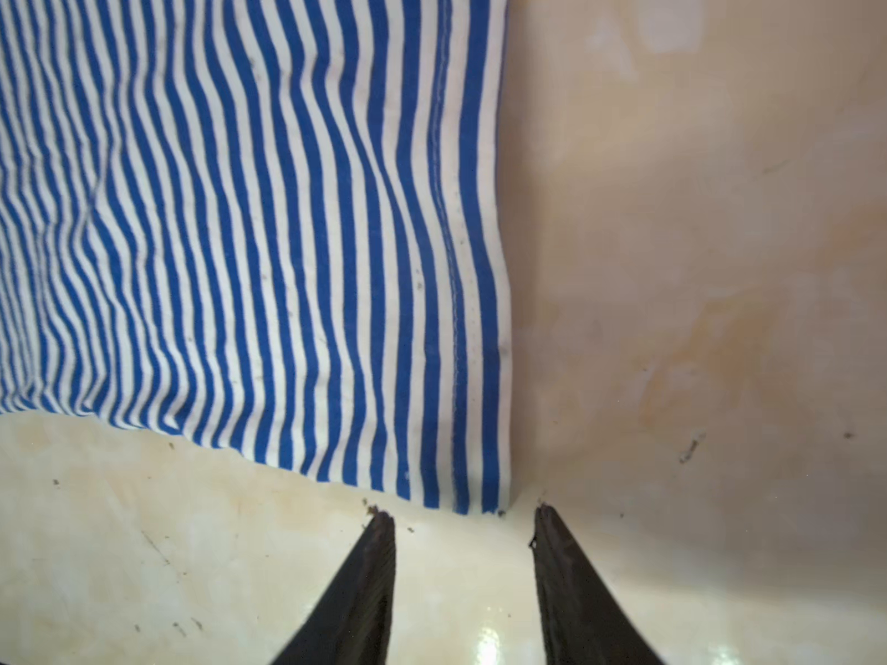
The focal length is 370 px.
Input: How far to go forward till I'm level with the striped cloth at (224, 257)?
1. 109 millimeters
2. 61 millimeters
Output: 2
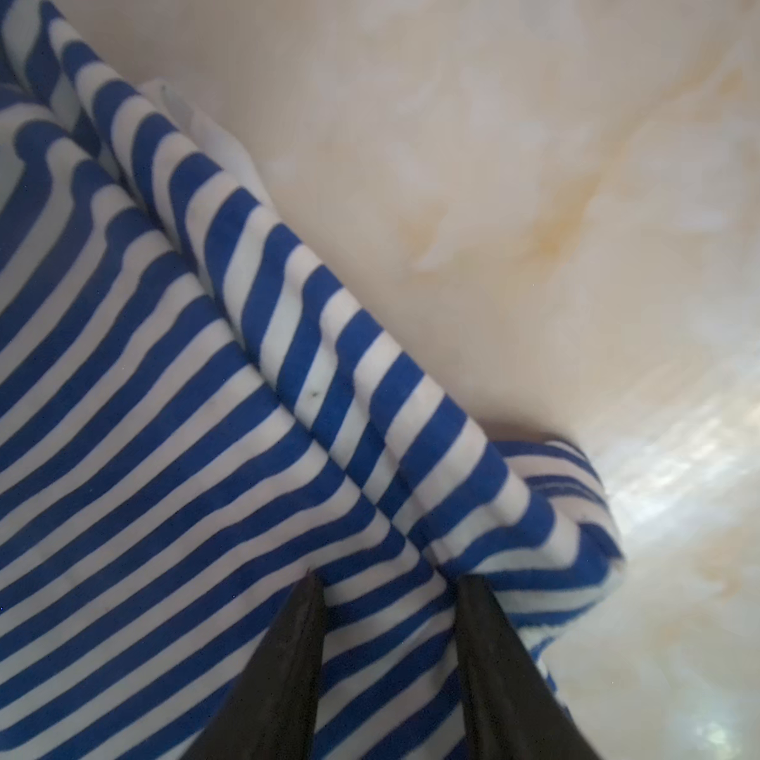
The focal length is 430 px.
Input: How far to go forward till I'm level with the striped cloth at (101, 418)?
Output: 24 millimeters
